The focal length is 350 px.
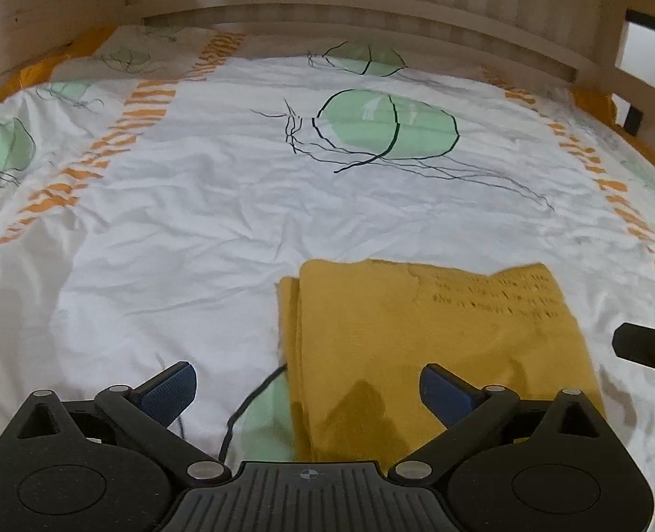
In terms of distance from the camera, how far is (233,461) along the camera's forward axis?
6.43 inches

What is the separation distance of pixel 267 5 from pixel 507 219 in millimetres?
1136

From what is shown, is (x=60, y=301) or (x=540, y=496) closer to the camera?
(x=540, y=496)

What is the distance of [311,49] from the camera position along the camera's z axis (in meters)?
0.88

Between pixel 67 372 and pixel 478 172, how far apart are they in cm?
50.2

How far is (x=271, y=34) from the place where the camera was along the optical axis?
0.98 m

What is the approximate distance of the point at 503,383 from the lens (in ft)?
0.58

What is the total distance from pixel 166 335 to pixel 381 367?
143mm

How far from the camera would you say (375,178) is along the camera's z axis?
1.336 feet

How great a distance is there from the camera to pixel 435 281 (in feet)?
0.77

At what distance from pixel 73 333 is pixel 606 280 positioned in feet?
1.67

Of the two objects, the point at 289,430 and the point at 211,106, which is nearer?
the point at 289,430

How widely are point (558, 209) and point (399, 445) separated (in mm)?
400

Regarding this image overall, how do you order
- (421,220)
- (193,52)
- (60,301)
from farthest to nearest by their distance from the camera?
(193,52), (421,220), (60,301)

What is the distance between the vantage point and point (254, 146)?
44.3 cm

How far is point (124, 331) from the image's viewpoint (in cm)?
21.4

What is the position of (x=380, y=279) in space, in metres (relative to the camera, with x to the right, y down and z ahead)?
(0.036, 0.009, 0.236)

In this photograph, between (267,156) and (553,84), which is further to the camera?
(553,84)

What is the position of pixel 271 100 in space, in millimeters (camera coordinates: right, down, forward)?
(-93, -287, 557)

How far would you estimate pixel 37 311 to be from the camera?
0.671 ft

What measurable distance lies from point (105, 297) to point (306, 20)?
119.3 centimetres

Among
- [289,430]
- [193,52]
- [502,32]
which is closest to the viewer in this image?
[289,430]

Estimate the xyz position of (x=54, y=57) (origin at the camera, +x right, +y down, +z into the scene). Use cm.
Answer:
(-72.0, -58.5, 60.3)
